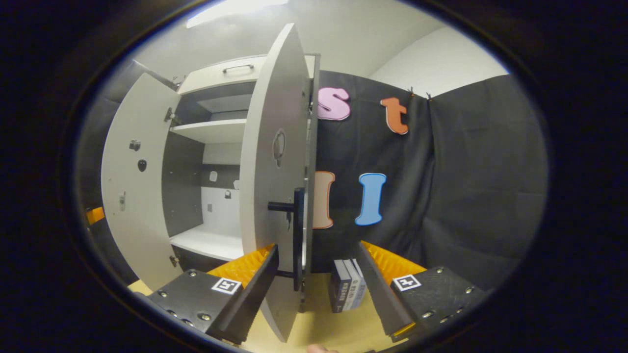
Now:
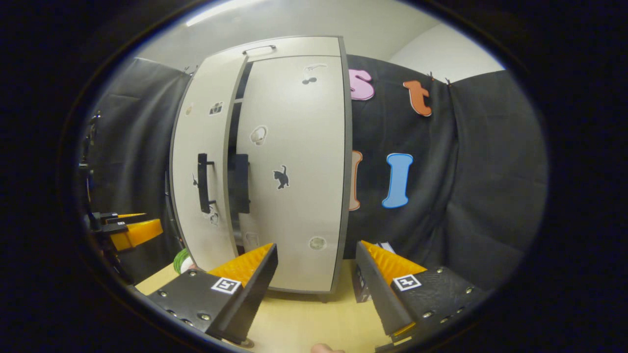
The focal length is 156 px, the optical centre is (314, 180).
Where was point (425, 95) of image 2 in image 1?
[402, 113]
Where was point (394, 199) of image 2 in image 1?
[367, 217]
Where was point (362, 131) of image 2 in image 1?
[335, 151]
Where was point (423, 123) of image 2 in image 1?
[398, 141]
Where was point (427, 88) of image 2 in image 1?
[405, 105]
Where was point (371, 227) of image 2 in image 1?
[343, 244]
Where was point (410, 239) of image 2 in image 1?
hidden
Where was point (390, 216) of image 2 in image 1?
[363, 233]
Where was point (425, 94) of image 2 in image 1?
[402, 111]
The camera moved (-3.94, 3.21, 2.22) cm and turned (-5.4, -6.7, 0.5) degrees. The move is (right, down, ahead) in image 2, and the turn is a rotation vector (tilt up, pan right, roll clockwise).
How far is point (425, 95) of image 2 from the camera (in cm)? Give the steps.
Same point in image 1: (402, 113)
Lens distortion: too large to triangulate
Depth by eye ≈ 58.7 cm
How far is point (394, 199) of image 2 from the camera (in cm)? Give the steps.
Same point in image 1: (367, 217)
Lens distortion: too large to triangulate
Depth by eye ≈ 69.1 cm
